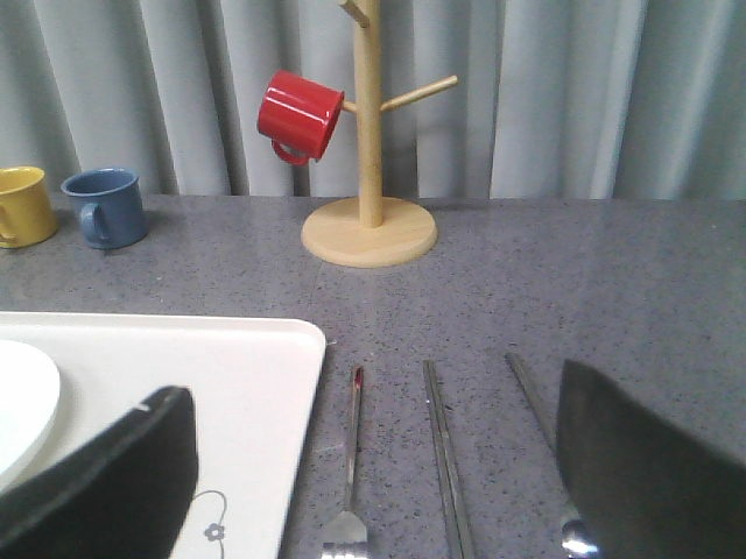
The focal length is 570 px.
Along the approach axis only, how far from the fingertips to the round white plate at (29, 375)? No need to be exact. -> 27 cm
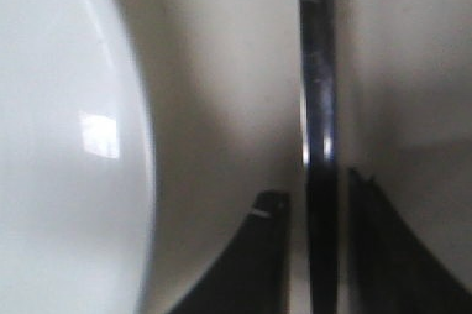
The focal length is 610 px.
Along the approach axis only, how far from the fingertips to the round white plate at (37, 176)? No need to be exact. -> 2 cm
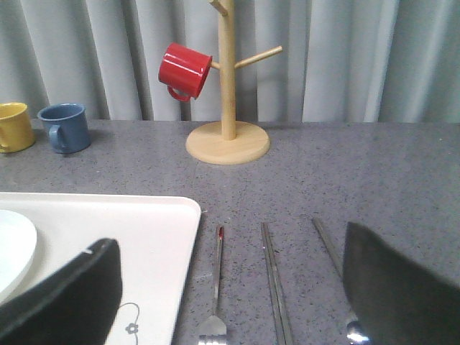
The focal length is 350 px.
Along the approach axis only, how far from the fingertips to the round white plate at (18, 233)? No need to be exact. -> 27 cm
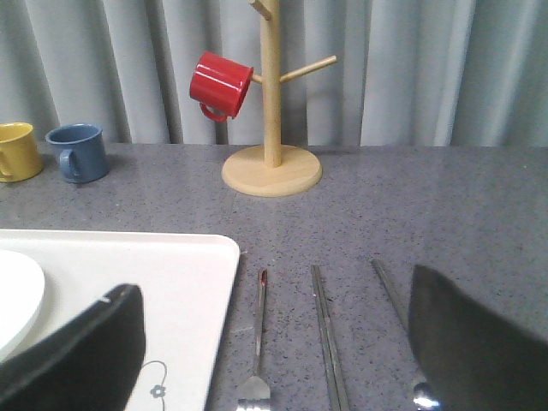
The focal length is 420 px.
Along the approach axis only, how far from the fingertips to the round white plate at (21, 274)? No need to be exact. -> 27 cm
